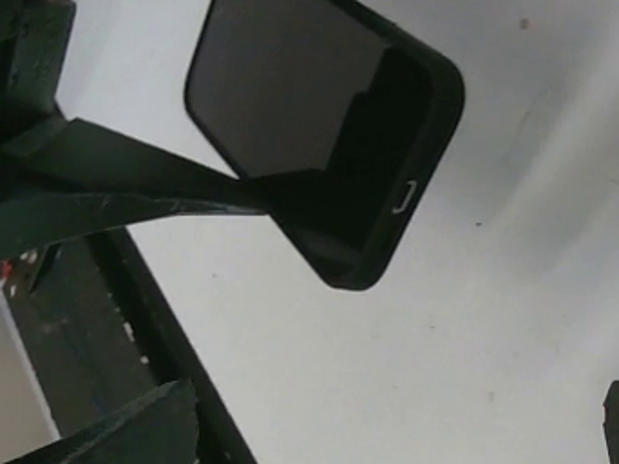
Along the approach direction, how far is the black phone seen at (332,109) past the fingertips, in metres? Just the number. 0.115
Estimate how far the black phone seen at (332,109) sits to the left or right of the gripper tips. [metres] 0.023 to the left
